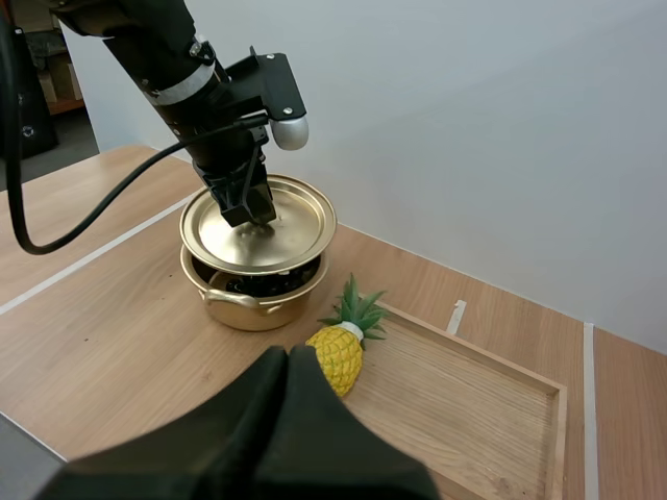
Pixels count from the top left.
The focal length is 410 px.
Input: Now find how far the pot at (x=245, y=306) is from the point at (x=164, y=416). Give it in millimetres. Number only.
Output: 124
Input: Does the pot at (x=245, y=306) or the lid at (x=279, y=223) sit farther from the camera?
Output: lid
Input: Could you tell me how far apart the lid at (x=279, y=223) and the point at (x=464, y=34) really are, in millimetres? Number only.
Output: 285
Input: Which object, the point at (x=470, y=382) or the point at (x=131, y=420), has more distance to the camera?
Output: point at (x=470, y=382)
Input: How far would I have to move to get from the point at (x=470, y=382) to the point at (x=598, y=172) in a straight line, in millimetres? Number only.
Output: 272
